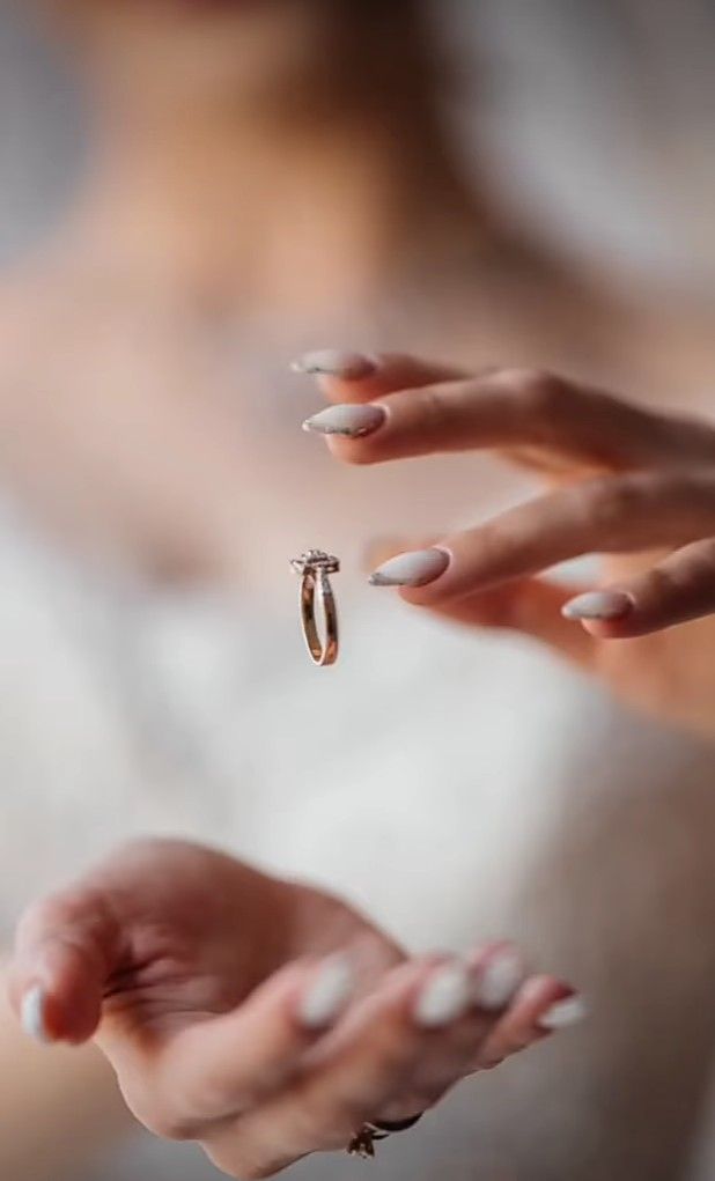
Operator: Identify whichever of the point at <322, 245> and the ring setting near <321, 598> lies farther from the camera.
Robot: The point at <322, 245> is deeper.
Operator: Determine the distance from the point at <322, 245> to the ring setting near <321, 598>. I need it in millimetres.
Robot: Around 116 millimetres.
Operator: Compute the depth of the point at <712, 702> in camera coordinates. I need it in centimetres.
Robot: The camera is 46.3 centimetres from the point at <712, 702>.
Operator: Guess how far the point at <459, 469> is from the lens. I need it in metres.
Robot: Around 0.478 metres.
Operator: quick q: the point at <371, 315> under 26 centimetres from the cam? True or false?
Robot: False
